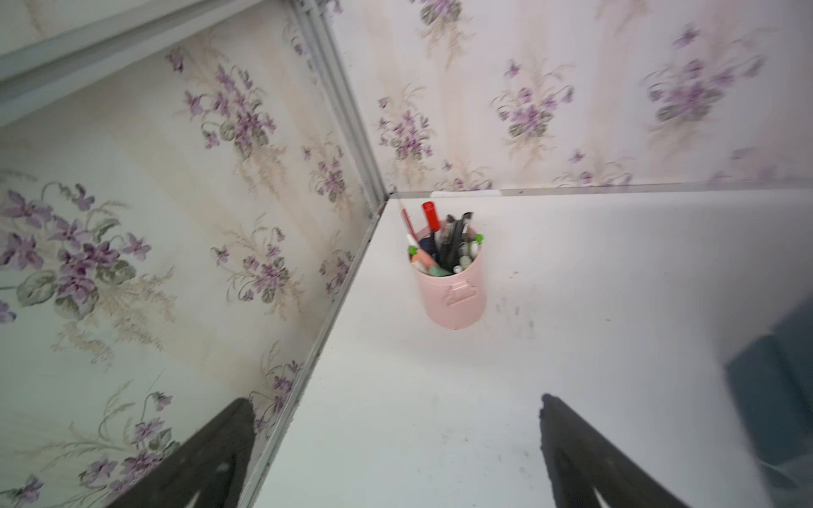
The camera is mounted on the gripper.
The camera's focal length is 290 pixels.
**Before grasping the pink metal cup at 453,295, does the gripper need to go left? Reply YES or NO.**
NO

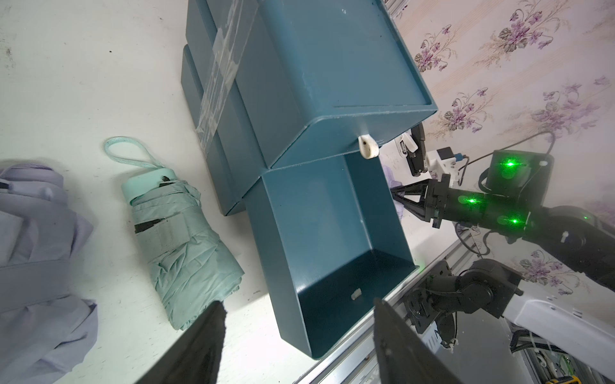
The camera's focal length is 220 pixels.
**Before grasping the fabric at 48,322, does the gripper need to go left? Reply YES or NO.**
YES

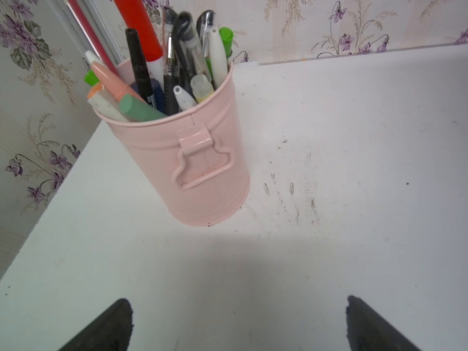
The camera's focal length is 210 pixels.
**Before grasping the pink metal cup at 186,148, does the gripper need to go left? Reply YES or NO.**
YES

